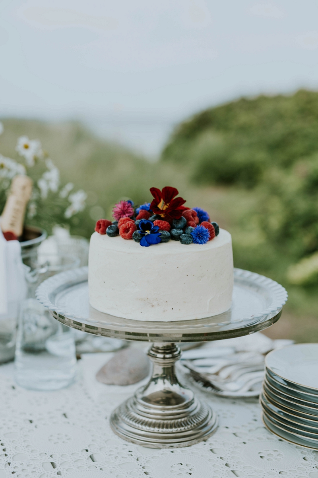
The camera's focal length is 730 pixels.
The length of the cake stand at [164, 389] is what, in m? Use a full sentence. In real life, the cake stand at [164, 389] is about 0.290 meters long.
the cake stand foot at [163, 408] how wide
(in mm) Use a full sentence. The true width of the cake stand foot at [163, 408] is 130 millimeters.
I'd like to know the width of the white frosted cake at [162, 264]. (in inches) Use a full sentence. Measured across, the white frosted cake at [162, 264] comes to 6.9 inches.
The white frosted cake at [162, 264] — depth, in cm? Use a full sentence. The distance from the camera to the white frosted cake at [162, 264] is 86.6 centimeters.
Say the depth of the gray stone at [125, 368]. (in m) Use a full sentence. Relative to the camera, the gray stone at [125, 368] sits at a depth of 1.013 meters.
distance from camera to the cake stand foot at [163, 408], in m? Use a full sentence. The cake stand foot at [163, 408] has a depth from the camera of 0.916 meters.
